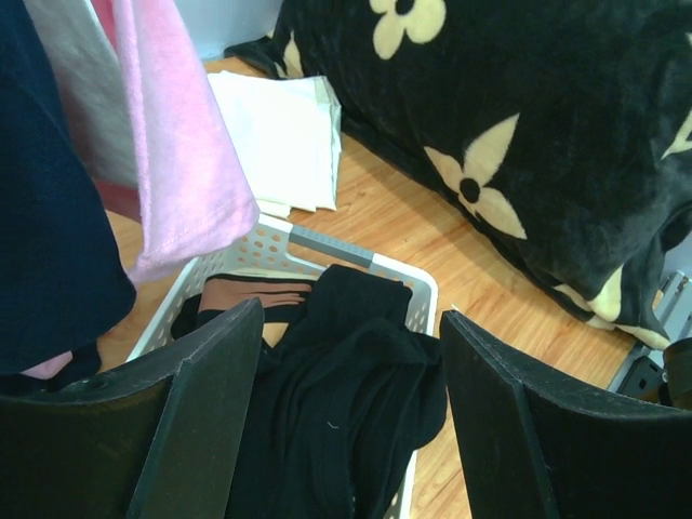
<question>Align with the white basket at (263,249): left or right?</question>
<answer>left</answer>
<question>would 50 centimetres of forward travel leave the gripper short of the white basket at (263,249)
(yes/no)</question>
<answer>no</answer>
